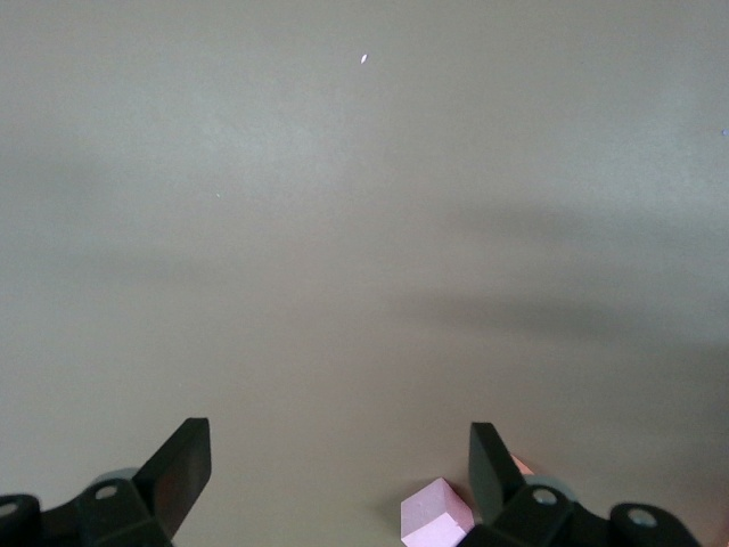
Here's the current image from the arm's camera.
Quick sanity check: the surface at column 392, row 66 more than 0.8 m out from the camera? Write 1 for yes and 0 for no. 0
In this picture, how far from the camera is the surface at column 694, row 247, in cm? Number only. 45.0
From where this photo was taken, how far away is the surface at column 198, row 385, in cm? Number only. 53.0
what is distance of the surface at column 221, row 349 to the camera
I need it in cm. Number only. 51.7
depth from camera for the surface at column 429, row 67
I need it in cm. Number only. 43.2
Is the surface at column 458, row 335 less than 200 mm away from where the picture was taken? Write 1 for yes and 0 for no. 0
